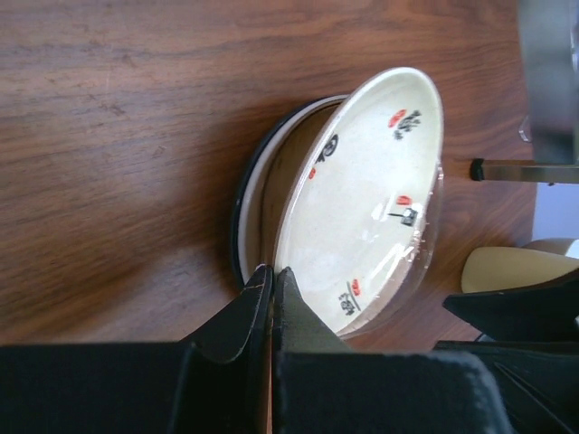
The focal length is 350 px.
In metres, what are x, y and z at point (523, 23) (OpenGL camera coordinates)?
(0.160, 0.138, -0.244)

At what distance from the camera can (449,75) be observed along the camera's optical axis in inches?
11.80

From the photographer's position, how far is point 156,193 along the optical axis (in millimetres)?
165

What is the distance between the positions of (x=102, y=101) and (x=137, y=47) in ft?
0.092

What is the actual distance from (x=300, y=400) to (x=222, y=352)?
4.3cm

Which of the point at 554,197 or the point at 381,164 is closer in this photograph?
the point at 381,164

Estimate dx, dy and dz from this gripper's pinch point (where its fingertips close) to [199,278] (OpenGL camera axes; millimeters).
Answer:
(-43, -6, -38)

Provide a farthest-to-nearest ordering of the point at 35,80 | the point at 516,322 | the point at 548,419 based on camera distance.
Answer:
the point at 516,322 → the point at 548,419 → the point at 35,80

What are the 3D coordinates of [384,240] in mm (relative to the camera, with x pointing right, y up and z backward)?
(60, -13, -237)

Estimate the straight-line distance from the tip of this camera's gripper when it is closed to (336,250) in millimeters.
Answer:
74

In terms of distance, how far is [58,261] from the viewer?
144 millimetres

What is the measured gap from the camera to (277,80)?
0.194 m

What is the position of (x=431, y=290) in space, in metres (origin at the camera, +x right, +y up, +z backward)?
(0.136, -0.070, -0.349)

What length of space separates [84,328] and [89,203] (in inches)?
2.21

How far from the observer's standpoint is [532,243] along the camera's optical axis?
1.514 feet

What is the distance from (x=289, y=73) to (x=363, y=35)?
0.068m

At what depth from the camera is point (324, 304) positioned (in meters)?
0.206

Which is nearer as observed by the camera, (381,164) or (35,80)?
(35,80)

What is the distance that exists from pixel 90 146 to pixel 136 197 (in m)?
0.028

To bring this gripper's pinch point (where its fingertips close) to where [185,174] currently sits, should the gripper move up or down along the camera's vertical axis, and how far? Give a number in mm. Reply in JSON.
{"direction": "up", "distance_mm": 47}

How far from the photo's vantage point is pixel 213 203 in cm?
18.3

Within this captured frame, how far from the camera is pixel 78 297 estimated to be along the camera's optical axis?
151mm

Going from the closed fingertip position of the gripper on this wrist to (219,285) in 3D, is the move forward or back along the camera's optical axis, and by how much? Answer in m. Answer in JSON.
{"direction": "forward", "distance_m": 0.046}

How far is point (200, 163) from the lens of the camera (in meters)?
0.175

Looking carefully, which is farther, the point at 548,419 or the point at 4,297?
the point at 548,419

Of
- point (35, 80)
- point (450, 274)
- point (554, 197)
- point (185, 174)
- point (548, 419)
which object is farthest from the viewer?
point (554, 197)

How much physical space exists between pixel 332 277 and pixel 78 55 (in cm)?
16.5
